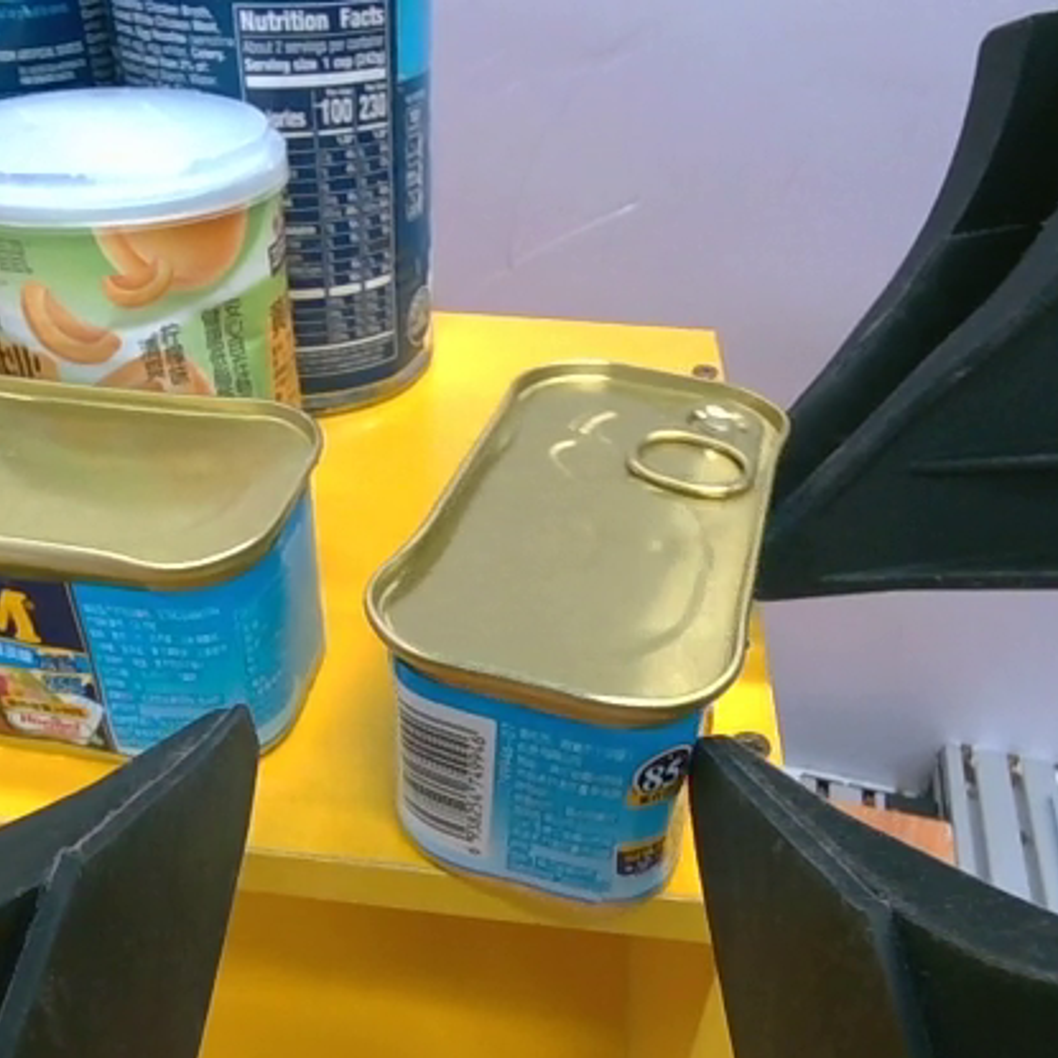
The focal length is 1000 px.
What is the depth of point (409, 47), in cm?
24.9
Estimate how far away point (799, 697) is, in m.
0.684
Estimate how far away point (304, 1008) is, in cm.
31.8
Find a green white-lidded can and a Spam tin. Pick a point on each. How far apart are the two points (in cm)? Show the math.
Green white-lidded can: pixel (110, 217), depth ≈ 18.6 cm
Spam tin: pixel (47, 562), depth ≈ 15.7 cm
Offset in the image plane ≈ 6.6 cm
Depth offset = 18.6 − 15.7 = 2.9 cm
Total distance = √(offset in the image plane² + depth offset²) = √(6.6² + 2.9²) = 7.2 cm
